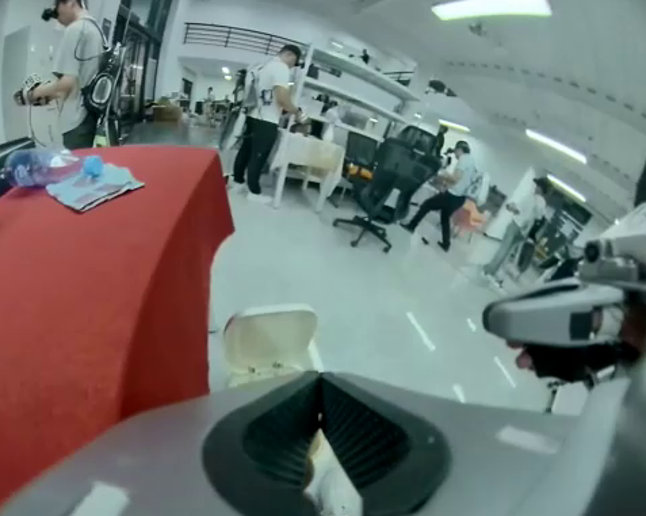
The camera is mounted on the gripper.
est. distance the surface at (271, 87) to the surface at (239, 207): 3.9 ft
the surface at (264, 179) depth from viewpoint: 9.3 ft
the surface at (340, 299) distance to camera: 4.6 ft
